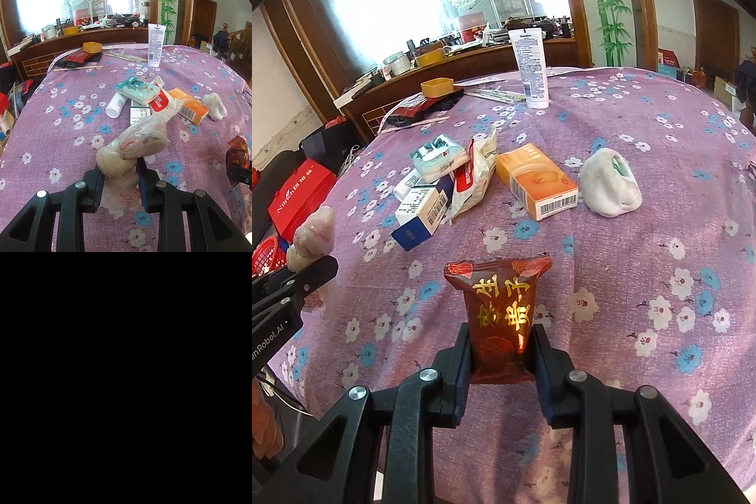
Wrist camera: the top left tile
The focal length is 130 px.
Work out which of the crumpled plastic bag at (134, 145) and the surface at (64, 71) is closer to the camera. the crumpled plastic bag at (134, 145)
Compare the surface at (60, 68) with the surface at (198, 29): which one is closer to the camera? the surface at (60, 68)
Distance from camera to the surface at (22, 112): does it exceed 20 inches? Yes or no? no
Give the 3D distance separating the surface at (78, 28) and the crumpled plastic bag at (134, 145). ~38.5 inches
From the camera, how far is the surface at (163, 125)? ~4.1 inches
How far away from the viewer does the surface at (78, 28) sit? ~27.0 inches
